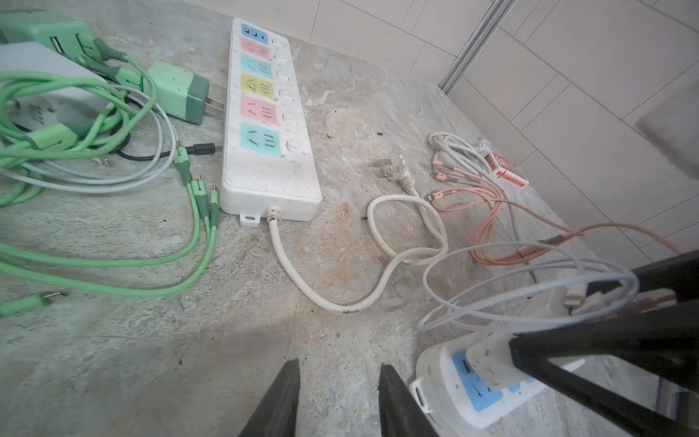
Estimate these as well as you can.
Q1. In a pixel editor, which arrow, right or left, would you hold to drag a marker placed on the long power strip at (270, 176) over to the green charger at (54, 29)?
A1. left

Q2. Seen from the camera, does reaching the long power strip at (270, 176) from its right put the hand between the green charger at (54, 29) and the long power strip at (270, 176)?
A2. no

